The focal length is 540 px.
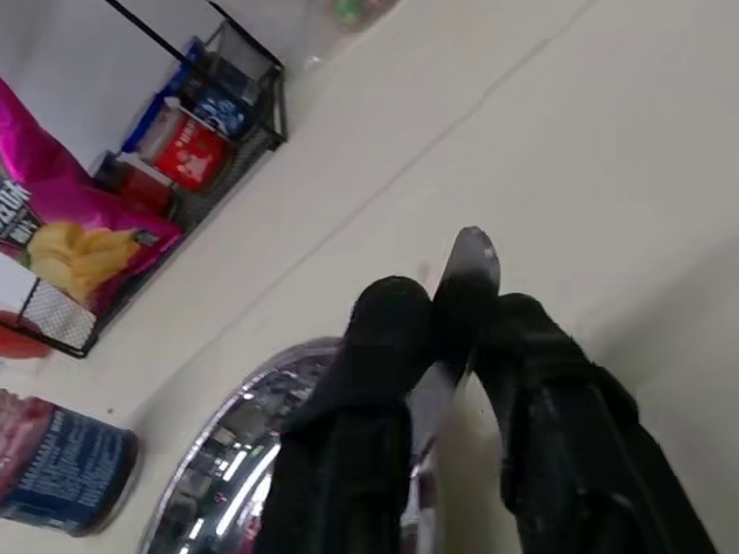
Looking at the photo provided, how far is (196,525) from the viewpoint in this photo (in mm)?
207

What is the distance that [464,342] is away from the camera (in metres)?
0.09

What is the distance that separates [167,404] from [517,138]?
0.25 m

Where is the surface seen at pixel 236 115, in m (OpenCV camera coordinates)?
(-0.119, -0.145, 0.487)

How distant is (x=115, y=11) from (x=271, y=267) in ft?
1.39

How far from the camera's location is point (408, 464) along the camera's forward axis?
6.6 cm

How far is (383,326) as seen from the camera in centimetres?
8.2

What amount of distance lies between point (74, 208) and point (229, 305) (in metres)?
0.22

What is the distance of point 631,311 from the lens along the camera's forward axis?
5.11 inches

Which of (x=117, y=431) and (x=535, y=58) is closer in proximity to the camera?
(x=535, y=58)

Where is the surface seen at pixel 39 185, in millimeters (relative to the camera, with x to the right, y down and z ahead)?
(-268, -75, 445)

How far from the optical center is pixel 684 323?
0.12 meters

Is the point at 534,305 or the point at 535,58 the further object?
the point at 535,58

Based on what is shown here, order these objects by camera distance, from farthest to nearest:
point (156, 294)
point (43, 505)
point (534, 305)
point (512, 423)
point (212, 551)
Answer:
point (156, 294)
point (43, 505)
point (212, 551)
point (534, 305)
point (512, 423)

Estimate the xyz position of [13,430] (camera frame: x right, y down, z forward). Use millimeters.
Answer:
(-175, 76, 269)

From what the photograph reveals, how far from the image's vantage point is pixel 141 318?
461 mm

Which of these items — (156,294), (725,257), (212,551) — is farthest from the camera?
(156,294)

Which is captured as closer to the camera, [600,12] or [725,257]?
[725,257]

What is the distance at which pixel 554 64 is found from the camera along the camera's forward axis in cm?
21.5

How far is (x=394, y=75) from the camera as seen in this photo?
13.21 inches

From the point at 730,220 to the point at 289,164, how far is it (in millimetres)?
312

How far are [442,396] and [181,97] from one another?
0.45 meters

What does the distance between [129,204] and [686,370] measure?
1.552 ft
